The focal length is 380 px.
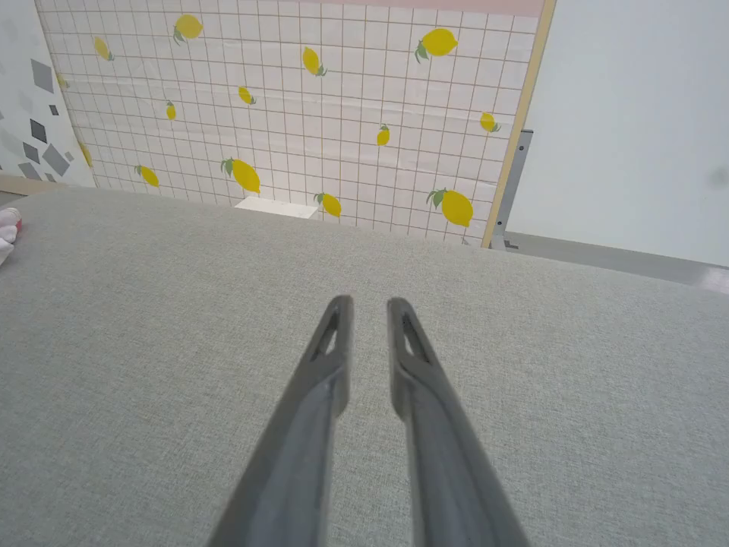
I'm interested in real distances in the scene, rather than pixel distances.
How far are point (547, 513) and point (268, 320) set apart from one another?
0.769 ft

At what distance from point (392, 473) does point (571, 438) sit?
120mm

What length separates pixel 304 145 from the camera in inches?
37.66

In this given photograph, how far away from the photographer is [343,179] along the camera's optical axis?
97.9 cm

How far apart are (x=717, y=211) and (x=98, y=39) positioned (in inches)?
65.50

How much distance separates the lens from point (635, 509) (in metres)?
0.210

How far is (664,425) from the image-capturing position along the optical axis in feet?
0.844

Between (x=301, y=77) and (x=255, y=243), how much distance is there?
0.610m

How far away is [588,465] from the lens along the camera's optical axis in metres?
0.229

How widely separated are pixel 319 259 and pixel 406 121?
1.910ft

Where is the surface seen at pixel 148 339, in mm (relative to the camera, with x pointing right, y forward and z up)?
(-173, 294, -53)

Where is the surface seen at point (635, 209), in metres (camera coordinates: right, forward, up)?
(0.720, 0.996, 0.170)

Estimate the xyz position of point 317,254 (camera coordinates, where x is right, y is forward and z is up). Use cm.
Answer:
(-5.3, 41.6, 2.1)

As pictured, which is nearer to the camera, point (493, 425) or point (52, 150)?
point (493, 425)

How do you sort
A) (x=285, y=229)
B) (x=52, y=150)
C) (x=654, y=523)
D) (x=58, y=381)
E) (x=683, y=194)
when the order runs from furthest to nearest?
1. (x=52, y=150)
2. (x=683, y=194)
3. (x=285, y=229)
4. (x=58, y=381)
5. (x=654, y=523)

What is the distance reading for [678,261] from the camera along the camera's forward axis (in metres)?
1.038

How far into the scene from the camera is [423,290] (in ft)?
1.203

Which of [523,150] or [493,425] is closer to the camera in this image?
[493,425]

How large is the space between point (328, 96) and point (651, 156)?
80.4cm

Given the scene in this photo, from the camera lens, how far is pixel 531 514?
205 millimetres

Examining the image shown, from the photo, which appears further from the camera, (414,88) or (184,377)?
(414,88)

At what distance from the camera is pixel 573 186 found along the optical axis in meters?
1.006

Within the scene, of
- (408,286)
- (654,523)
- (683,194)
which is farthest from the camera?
(683,194)
